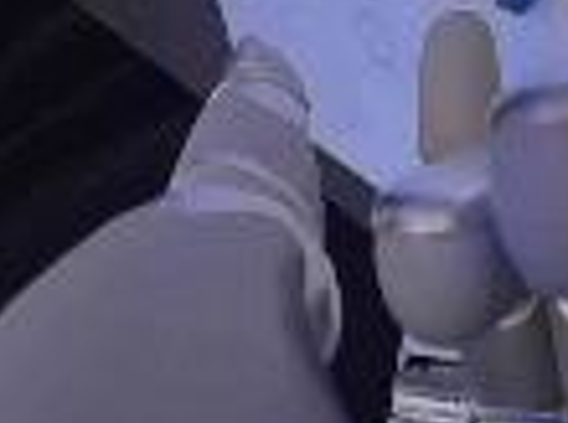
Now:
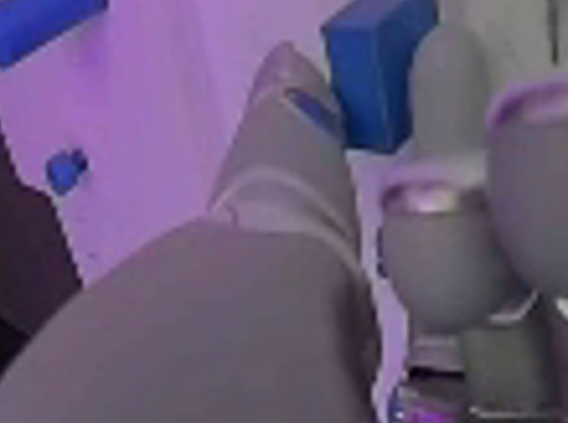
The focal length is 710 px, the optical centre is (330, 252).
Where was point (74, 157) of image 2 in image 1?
out of view
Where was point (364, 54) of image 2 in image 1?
out of view
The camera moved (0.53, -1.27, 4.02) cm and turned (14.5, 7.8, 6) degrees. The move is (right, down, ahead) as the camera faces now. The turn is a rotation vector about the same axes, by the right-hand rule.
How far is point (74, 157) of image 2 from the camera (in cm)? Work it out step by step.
Match in image 1: out of view, so can't triangulate
Estimated depth: about 24.3 cm
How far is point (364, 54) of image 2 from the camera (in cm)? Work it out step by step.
Match in image 1: out of view, so can't triangulate
Estimated depth: about 12.1 cm
